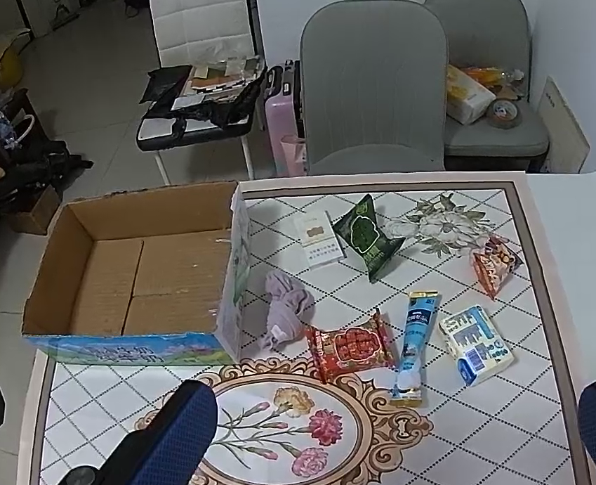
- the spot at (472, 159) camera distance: 133 centimeters
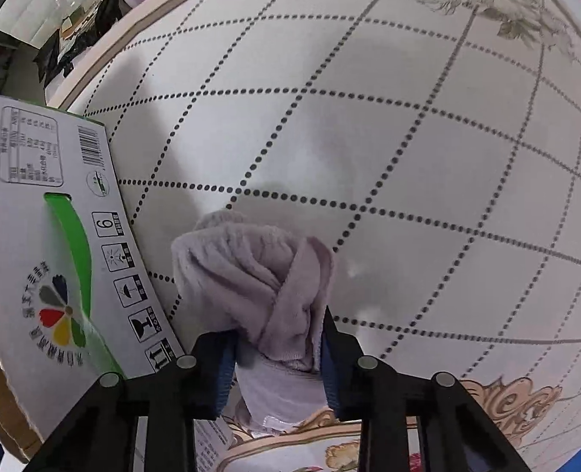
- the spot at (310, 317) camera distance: 11 centimeters
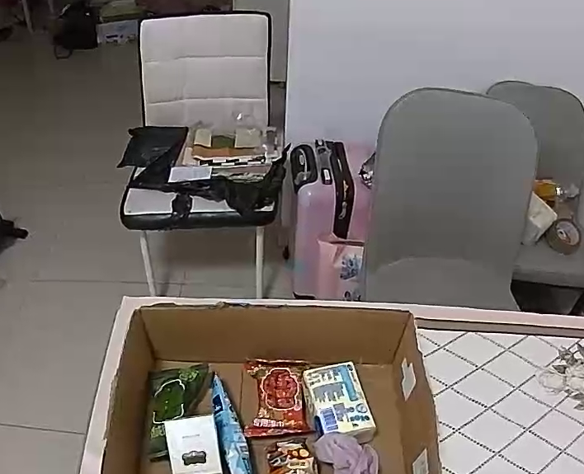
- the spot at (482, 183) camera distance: 124 centimeters
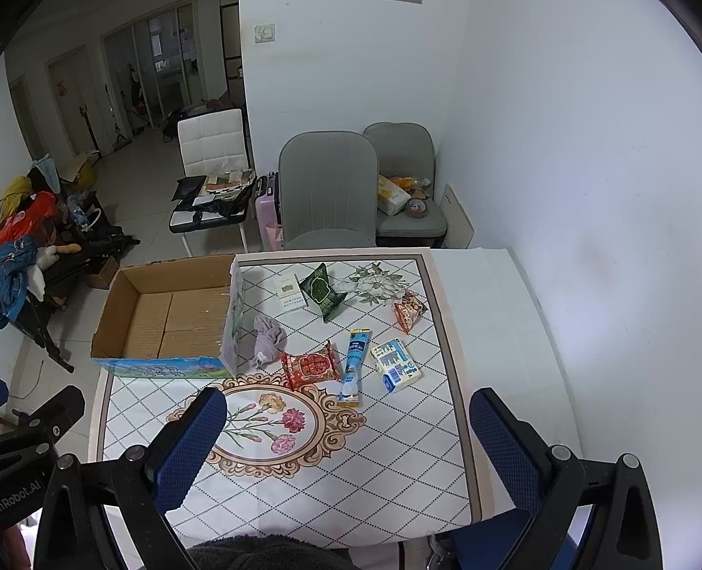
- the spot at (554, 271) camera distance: 69 centimeters
